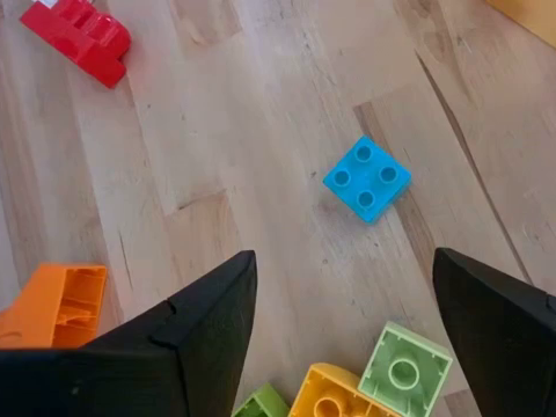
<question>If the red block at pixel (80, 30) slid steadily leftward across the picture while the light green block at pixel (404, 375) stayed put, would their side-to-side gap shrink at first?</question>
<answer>no</answer>
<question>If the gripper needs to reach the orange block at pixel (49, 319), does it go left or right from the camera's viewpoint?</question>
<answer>left</answer>
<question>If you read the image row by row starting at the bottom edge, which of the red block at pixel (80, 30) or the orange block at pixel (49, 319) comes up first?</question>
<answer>the orange block</answer>
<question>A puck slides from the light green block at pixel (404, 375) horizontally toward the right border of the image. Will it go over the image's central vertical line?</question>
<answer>no</answer>
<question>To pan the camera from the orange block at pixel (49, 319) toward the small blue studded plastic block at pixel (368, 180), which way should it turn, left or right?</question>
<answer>right</answer>
